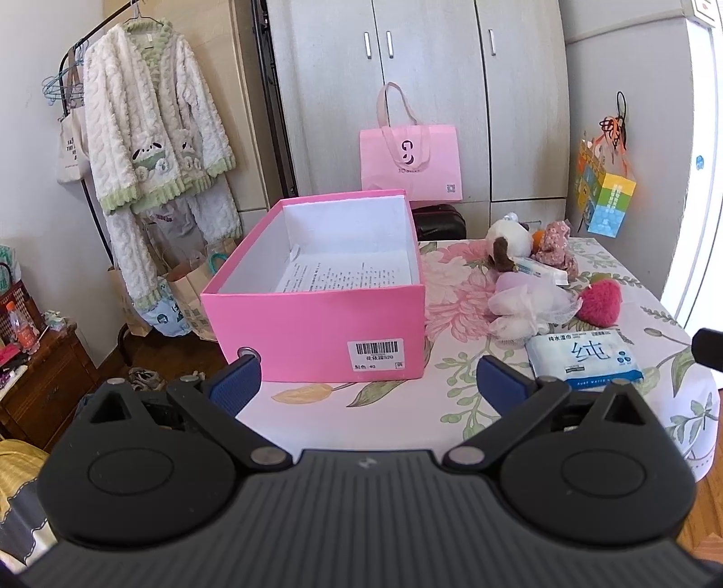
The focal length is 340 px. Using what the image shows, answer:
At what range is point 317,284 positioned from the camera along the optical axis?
0.496 meters

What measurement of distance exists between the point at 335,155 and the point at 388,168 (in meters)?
0.217

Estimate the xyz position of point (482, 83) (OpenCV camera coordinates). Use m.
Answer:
(0.403, -0.666, 0.964)

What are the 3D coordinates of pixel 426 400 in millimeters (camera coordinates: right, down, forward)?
(57, 113, 296)

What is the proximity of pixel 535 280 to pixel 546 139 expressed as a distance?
3.139 ft

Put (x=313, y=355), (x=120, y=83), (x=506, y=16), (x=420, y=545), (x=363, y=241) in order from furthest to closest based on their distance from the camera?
1. (x=506, y=16)
2. (x=120, y=83)
3. (x=363, y=241)
4. (x=313, y=355)
5. (x=420, y=545)

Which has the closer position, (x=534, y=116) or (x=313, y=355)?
(x=313, y=355)

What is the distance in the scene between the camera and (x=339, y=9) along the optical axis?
85.0 cm

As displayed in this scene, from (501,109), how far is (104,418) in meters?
1.258

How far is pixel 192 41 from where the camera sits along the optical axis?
95.9 cm

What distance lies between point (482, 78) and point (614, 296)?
37.72 inches

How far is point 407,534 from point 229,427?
0.048m

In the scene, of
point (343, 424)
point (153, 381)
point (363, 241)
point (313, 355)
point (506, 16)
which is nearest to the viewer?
point (343, 424)

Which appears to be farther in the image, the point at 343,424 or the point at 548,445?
the point at 343,424

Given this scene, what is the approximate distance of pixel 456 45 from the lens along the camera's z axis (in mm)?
903

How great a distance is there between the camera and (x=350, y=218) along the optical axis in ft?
1.746

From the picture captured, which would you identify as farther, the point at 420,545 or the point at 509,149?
the point at 509,149

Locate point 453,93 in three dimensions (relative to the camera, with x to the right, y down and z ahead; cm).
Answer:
(29.8, -62.6, 99.0)

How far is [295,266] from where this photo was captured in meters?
0.552

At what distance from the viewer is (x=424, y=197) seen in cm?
101.6

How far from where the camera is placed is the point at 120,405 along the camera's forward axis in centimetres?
7.1

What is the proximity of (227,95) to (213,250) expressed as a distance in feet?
2.004

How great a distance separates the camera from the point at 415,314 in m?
0.278
